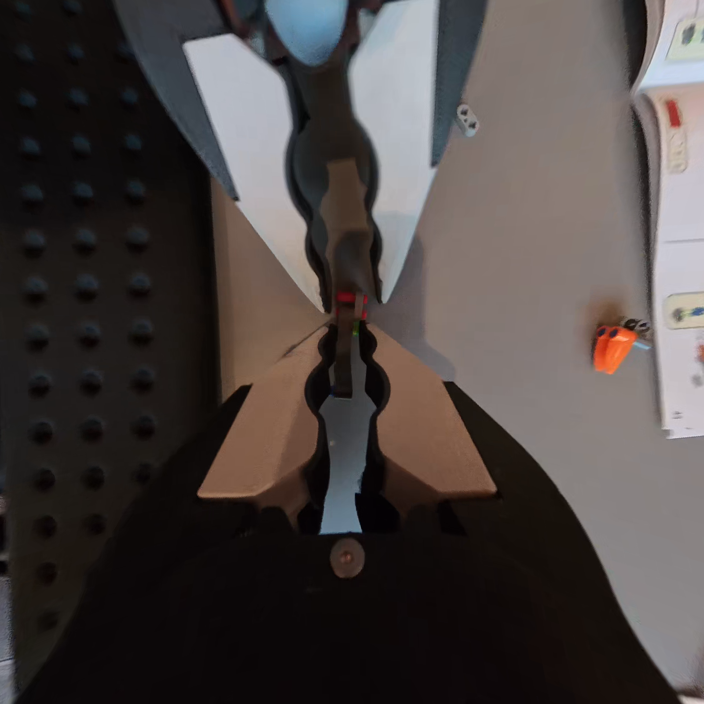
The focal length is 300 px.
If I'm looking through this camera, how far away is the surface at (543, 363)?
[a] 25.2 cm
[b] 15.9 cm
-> b
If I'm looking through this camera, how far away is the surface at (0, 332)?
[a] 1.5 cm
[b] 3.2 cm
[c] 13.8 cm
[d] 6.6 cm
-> c
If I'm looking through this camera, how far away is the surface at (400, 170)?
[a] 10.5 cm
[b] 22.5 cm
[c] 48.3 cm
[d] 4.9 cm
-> a
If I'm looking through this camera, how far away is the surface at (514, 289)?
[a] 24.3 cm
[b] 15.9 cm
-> b
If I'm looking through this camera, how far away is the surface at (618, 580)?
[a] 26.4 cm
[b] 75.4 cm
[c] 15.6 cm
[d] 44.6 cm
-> c
